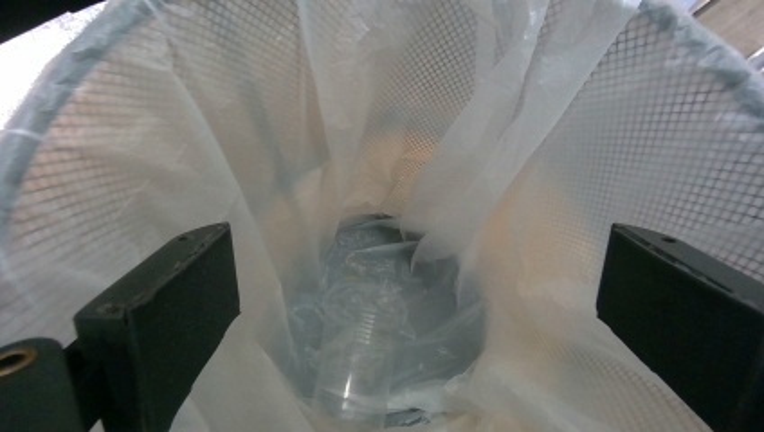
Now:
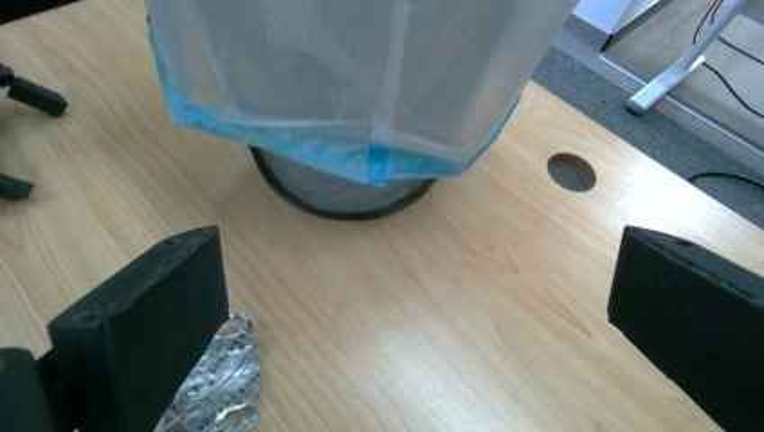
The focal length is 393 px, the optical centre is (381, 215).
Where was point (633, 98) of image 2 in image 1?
hidden
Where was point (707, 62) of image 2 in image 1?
out of view
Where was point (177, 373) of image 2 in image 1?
on the gripper
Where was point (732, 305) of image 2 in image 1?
on the gripper
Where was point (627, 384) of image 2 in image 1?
out of view
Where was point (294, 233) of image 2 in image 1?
out of view
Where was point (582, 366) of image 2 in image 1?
out of view
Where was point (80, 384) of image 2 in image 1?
on the gripper
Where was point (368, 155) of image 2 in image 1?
out of view
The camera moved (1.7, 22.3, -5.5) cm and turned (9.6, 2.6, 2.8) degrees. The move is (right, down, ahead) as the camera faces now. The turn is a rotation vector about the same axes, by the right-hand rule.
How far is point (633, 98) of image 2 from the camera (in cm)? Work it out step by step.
Match in image 1: hidden, so can't triangulate
Depth ≈ 131.3 cm
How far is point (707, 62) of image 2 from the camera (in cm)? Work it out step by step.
Match in image 1: out of view, so can't triangulate
Depth ≈ 150.0 cm
